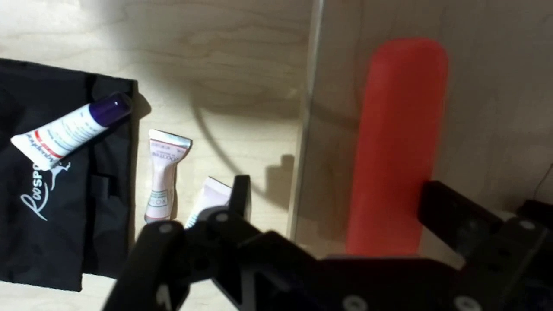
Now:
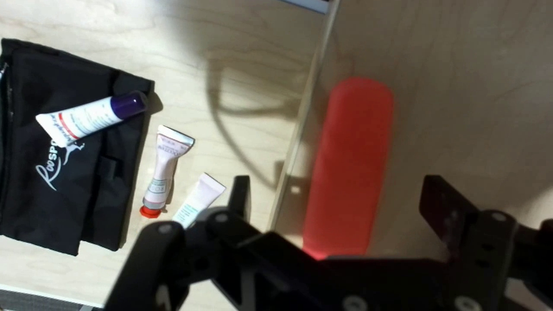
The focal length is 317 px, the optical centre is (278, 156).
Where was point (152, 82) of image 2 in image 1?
[134, 81]
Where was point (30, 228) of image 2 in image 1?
[24, 267]
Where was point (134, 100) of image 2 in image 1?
[115, 103]
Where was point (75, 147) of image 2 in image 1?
[60, 168]
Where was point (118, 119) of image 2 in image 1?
[101, 127]
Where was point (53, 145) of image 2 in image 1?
[36, 169]
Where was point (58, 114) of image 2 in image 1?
[35, 132]
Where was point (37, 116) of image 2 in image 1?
[12, 139]
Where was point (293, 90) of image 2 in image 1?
[296, 67]
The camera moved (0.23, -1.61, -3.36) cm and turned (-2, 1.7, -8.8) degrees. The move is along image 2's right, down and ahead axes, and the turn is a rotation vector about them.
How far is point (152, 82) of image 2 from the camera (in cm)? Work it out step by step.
Match in image 1: (134, 81)
Lens distortion: small
Corrected for the turn = (134, 81) rotated by (2, -1.7, 8.8) degrees = (135, 46)
Parallax in y = 46 - 82 = -36 px
Pixels from centre = 46 - 156 = -110 px
Depth = (focal length * move down - pixels from centre * move ahead) / parallax = (317 * (-1.61) - (-110) * (-3.36)) / (-36) = (-510.37 - 369.6) / (-36) = -879.97 / (-36) = 24.4 cm
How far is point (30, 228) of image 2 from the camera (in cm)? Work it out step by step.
Match in image 1: (24, 267)
Lens distortion: small
Corrected for the turn = (24, 267) rotated by (2, -1.7, 8.8) degrees = (-3, 216)
Parallax in x = -3 - 30 = -33 px
Pixels from centre = -3 - 278 = -281 px
Depth = (focal length * move right - pixels from centre * move ahead) / parallax = (317 * 0.23 - (-281) * (-3.36)) / (-33) = (72.91 - 944.16) / (-33) = -871.25 / (-33) = 26.4 cm
